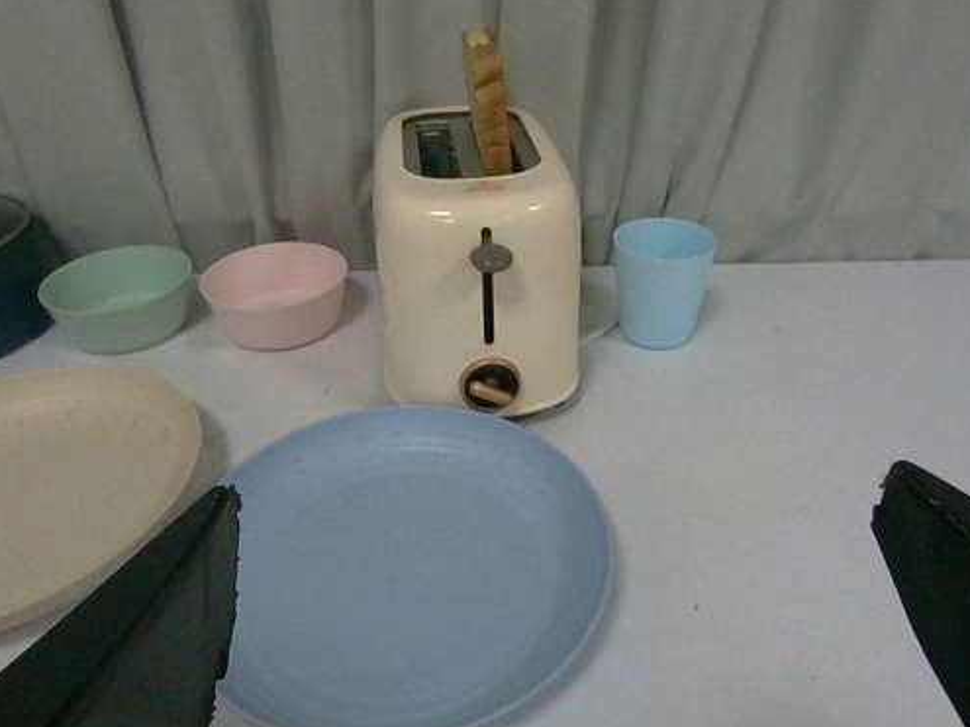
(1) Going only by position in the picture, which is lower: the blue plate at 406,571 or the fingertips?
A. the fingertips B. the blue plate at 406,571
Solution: B.
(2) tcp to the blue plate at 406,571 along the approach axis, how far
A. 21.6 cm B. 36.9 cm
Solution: A.
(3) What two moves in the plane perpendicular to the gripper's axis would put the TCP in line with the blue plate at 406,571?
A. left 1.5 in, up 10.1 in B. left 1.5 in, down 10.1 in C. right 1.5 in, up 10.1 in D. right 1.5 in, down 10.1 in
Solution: B.
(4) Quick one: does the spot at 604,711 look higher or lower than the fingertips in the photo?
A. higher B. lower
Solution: B.
